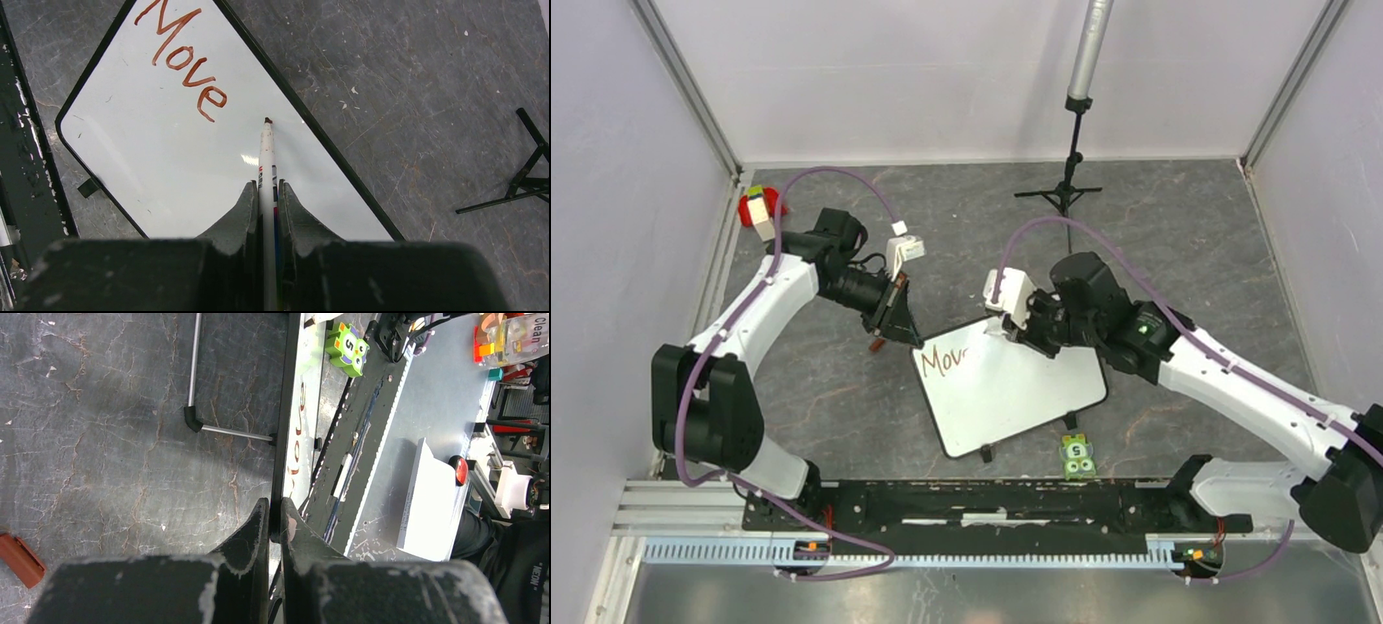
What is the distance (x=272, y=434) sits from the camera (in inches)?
13.01

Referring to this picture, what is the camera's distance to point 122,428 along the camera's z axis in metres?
0.233

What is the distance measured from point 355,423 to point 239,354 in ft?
0.704

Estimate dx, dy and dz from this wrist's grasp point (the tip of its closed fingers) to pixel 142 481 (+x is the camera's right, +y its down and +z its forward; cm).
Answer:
(-11.9, -0.8, 9.7)

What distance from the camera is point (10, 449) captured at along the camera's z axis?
7.53 inches

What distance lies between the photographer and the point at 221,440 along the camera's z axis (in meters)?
0.291

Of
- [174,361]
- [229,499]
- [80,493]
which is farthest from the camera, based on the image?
[229,499]

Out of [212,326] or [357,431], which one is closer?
[212,326]

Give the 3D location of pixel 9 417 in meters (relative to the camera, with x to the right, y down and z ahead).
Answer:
(-0.184, -0.036, 0.189)

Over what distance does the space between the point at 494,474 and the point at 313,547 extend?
1.042 metres

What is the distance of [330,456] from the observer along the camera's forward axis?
40.2 centimetres

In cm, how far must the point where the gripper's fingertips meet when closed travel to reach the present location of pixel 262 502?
1.6

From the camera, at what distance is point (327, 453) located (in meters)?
0.398

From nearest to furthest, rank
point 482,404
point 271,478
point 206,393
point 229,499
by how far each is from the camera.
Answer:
point 206,393, point 229,499, point 271,478, point 482,404

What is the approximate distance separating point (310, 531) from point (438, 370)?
0.644 m

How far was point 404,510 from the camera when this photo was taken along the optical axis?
52.0 cm

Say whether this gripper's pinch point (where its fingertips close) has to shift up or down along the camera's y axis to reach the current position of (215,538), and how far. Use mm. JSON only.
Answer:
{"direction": "down", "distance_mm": 55}

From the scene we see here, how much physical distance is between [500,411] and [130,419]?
114.70 inches

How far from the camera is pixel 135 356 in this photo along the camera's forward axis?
0.233 m

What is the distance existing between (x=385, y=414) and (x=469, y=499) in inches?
23.92

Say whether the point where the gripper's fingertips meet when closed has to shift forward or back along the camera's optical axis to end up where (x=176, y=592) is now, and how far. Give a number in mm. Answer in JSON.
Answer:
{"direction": "back", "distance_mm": 117}

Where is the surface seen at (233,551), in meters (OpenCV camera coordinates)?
(-0.013, 0.024, 0.081)

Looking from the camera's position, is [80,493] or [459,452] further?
[459,452]

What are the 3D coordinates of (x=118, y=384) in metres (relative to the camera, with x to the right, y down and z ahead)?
(-0.131, -0.070, 0.228)

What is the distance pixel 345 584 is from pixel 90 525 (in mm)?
253

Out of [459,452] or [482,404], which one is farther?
[482,404]

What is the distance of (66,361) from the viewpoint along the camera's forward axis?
205 mm
